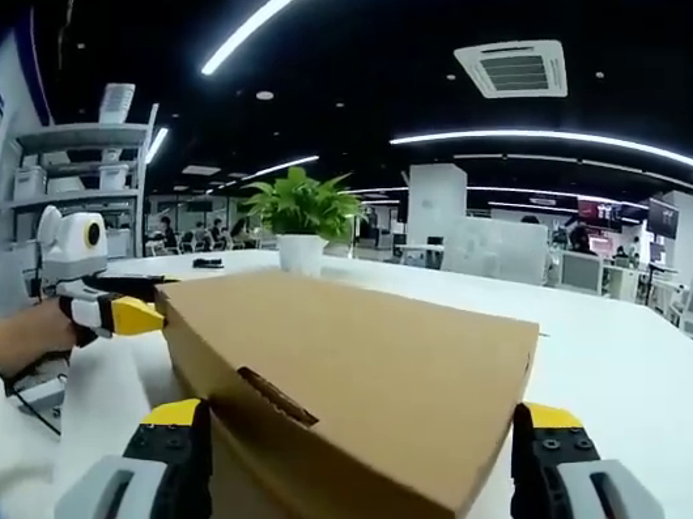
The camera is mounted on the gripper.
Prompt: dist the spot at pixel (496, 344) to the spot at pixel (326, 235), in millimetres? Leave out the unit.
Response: 709

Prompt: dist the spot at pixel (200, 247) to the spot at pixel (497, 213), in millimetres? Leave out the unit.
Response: 6400

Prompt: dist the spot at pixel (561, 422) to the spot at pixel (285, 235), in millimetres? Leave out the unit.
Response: 806

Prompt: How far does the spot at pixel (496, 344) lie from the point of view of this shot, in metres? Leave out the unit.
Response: 0.121

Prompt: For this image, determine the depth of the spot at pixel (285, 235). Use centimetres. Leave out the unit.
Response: 81.6

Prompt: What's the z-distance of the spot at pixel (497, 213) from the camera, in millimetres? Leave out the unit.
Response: 5174

